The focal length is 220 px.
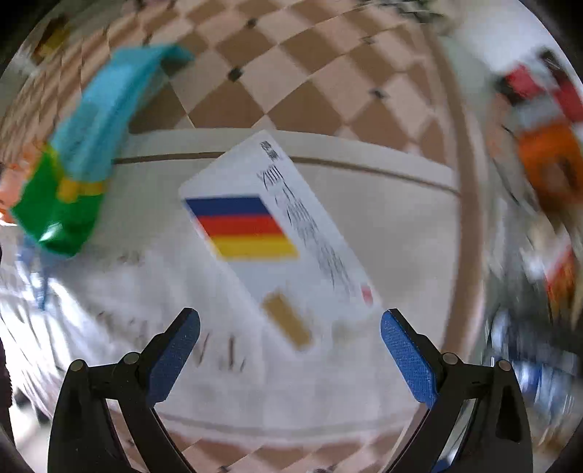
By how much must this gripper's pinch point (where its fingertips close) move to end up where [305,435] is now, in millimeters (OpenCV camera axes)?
(15, 162, 46)

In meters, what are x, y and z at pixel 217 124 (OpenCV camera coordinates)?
(-0.063, -0.107, 0.166)

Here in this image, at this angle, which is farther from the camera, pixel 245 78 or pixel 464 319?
pixel 464 319

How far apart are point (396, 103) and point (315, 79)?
0.095 metres

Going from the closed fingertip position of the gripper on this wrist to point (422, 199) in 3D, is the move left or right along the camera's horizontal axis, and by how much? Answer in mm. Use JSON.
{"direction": "right", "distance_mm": 132}

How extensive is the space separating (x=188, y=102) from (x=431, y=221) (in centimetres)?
26.6

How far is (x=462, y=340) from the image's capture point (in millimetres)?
205

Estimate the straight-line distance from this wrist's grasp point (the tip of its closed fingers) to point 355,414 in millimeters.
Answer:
166

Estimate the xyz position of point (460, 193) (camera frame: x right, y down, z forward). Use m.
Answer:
(0.200, -0.064, 0.203)

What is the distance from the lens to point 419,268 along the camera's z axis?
19.6 cm

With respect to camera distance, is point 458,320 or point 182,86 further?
point 458,320

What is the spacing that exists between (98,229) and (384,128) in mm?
294

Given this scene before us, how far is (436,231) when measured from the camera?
19.9 cm

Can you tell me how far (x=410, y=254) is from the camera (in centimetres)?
19.4

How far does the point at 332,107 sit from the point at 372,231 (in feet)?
0.408

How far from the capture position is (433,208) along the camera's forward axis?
0.198 metres

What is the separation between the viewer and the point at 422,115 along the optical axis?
0.650 ft

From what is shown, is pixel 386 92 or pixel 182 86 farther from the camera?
pixel 386 92

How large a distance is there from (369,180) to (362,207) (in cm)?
2.7

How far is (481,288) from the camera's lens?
0.662 feet

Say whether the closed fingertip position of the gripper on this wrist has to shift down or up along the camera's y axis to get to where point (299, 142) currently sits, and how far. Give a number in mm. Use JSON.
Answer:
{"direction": "up", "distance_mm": 126}

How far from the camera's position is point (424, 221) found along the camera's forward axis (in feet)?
0.643

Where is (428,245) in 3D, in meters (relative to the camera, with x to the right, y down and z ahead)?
(0.141, -0.003, 0.197)

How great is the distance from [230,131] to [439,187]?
0.218 metres

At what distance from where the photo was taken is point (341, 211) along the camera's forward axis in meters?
0.182
